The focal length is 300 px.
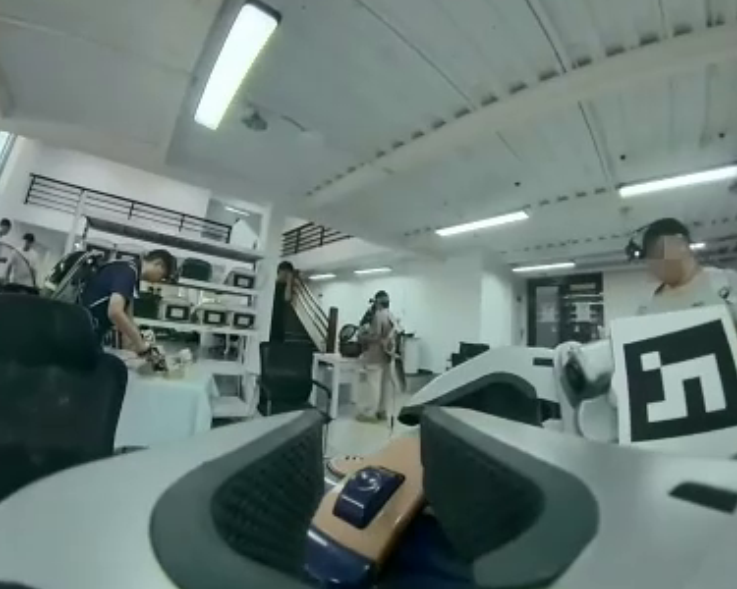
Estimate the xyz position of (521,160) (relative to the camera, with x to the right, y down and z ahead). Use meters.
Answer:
(1.472, -1.277, 2.467)

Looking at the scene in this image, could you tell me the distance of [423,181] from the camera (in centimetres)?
310.8

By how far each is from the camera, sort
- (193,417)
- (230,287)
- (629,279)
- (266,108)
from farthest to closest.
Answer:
1. (629,279)
2. (230,287)
3. (266,108)
4. (193,417)

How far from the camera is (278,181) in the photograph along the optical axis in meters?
3.386

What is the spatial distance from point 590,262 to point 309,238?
4978 millimetres

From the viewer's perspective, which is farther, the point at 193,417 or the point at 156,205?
the point at 156,205

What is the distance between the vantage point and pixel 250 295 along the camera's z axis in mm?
3174

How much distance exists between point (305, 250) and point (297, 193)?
1749 mm

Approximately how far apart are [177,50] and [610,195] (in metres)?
4.295

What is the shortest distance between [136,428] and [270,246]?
93.10 inches

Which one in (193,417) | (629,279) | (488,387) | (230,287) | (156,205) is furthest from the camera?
(156,205)

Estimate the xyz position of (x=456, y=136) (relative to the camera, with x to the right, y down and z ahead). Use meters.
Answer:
(0.705, -1.258, 2.109)

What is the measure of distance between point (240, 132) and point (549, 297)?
520.1 cm

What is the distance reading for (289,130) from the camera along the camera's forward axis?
7.829 ft

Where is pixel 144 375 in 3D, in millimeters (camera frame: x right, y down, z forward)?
(-1545, 588, 1763)

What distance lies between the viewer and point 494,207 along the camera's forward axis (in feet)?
11.623

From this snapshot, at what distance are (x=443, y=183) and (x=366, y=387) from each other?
2.593 meters

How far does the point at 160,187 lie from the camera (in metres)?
6.096

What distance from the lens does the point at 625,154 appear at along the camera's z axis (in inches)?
79.34

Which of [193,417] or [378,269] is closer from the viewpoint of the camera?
[193,417]

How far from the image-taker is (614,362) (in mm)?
124

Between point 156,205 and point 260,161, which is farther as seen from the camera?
point 156,205

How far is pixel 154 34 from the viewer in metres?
1.219
